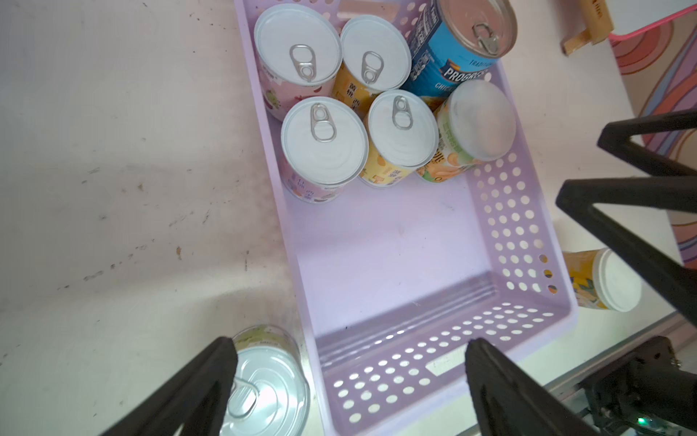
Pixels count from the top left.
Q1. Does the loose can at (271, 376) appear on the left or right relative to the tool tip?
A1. Left.

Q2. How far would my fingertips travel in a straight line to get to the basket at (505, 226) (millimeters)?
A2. 273 millimeters.

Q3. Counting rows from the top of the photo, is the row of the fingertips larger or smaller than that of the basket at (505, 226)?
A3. Larger.

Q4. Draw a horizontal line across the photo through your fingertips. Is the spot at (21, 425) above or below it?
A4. Below.

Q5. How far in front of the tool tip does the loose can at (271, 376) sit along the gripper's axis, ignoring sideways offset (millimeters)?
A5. 39 millimeters.

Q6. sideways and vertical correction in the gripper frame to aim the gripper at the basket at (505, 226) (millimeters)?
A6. Right 186 millimeters / down 55 millimeters.

